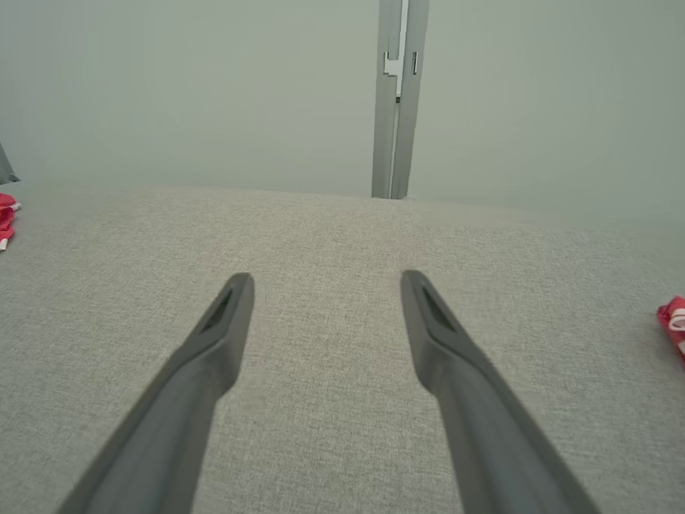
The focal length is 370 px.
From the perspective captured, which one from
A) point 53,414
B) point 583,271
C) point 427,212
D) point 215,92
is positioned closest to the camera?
point 53,414

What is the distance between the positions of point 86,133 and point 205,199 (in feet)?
1.984

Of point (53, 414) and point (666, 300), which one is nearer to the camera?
point (53, 414)

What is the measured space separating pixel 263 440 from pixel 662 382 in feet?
0.790

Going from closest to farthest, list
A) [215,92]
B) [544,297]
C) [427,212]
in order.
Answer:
1. [544,297]
2. [427,212]
3. [215,92]

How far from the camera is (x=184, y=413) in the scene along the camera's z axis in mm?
65

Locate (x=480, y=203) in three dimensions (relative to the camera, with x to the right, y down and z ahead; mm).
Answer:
(269, -105, 748)

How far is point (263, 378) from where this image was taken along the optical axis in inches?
8.85

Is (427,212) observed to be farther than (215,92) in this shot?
No

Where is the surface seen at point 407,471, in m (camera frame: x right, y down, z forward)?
(0.032, 0.106, 0.187)

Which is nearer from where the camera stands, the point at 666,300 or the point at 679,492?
the point at 679,492

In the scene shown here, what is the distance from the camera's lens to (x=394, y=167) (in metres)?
0.745

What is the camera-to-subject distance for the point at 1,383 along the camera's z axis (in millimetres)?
217

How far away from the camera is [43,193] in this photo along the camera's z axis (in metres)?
0.466

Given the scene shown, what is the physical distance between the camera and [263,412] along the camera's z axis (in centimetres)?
20.8

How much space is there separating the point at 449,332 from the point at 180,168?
0.863 metres

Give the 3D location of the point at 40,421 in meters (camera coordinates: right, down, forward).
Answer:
(-0.175, 0.096, 0.198)

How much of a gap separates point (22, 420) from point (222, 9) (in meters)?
0.690

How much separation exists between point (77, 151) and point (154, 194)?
1.921 feet

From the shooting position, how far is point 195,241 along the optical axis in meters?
0.353

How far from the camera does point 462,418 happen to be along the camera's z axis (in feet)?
0.232

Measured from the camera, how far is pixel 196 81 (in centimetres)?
70.6

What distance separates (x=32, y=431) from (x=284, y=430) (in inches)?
5.74
